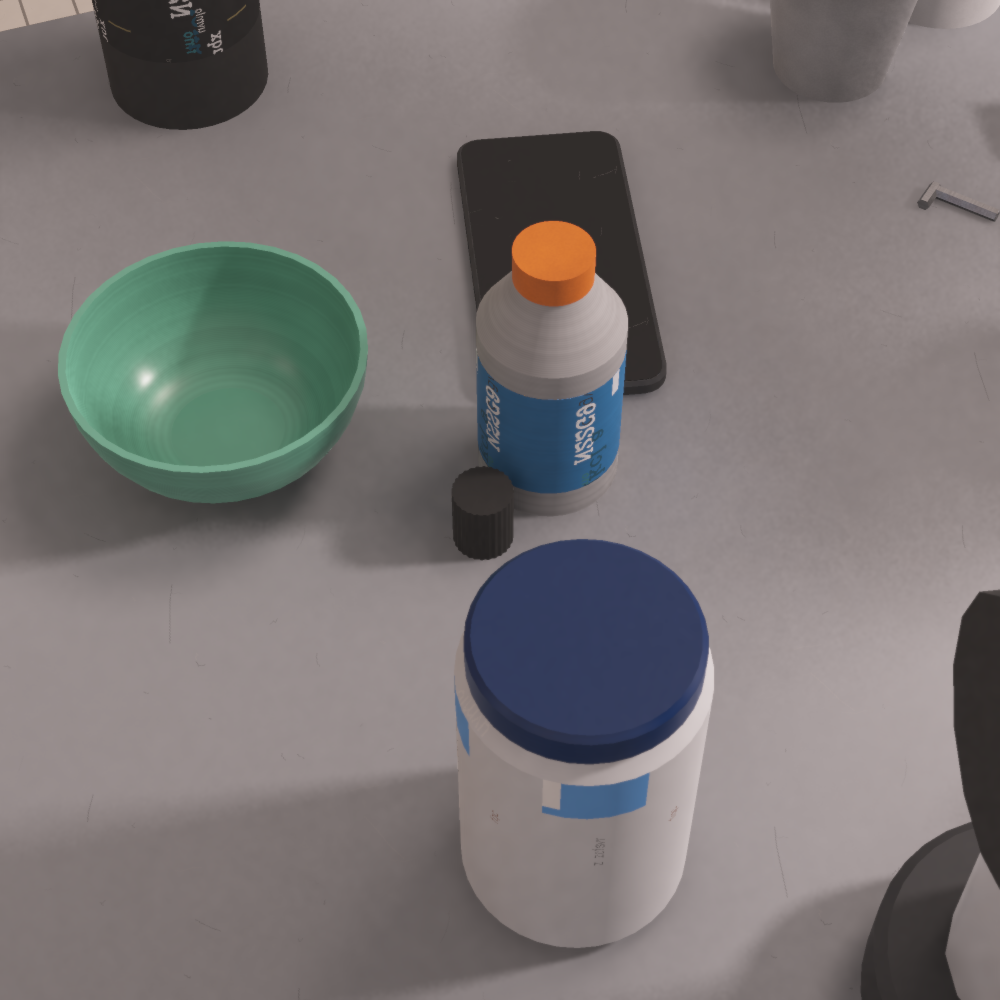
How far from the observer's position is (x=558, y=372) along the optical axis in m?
0.689

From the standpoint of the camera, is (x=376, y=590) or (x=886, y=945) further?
(x=376, y=590)

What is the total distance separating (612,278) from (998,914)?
0.362 meters

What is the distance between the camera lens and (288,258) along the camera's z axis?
0.771 meters

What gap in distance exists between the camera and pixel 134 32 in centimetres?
85.2

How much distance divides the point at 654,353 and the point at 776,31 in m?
0.196

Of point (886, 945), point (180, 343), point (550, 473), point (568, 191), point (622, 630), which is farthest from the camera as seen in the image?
point (568, 191)

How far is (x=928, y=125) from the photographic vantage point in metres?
0.896

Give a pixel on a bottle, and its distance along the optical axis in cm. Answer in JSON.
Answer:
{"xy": [551, 372], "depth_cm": 68.9}

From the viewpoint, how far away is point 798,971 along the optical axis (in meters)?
0.640

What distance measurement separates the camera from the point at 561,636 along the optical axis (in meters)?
0.558

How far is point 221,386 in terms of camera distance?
0.792m

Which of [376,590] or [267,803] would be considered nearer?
[267,803]

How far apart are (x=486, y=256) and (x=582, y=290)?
16.1 cm

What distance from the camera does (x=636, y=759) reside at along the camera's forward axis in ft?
1.808

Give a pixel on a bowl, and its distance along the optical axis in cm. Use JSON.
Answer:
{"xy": [215, 369], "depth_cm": 79.6}

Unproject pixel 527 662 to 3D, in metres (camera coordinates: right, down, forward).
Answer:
(0.008, 0.047, 0.552)

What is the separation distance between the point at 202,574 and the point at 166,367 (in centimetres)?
10.0

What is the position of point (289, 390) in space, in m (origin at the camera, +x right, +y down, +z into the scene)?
(-0.087, -0.045, 0.789)
